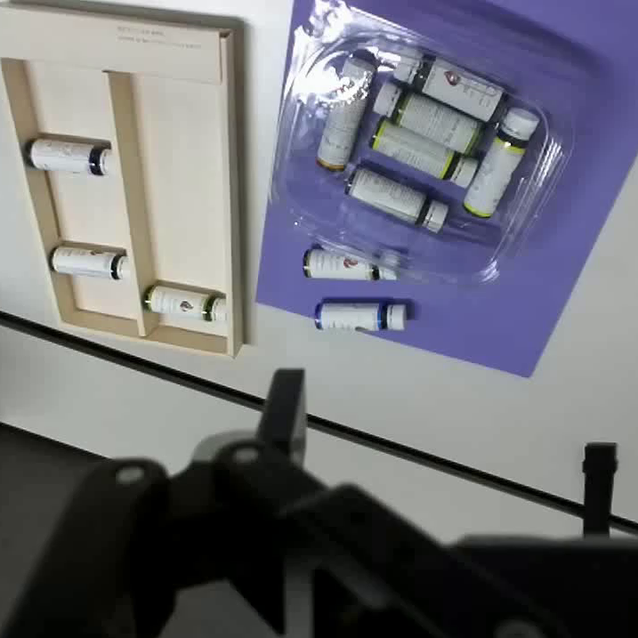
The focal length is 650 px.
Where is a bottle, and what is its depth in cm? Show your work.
Position in the image: (518, 125)
Edges: (475, 214), (526, 109)
Apparent size = √((526 - 475)² + (214 - 109)²) = 117 px
True size ≈ 8.1 cm
Depth = focal length · true size / apparent size = 650 · 8.1 / 117 = 45.0 cm
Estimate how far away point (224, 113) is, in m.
0.484
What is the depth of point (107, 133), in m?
0.531
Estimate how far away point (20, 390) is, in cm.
73.4
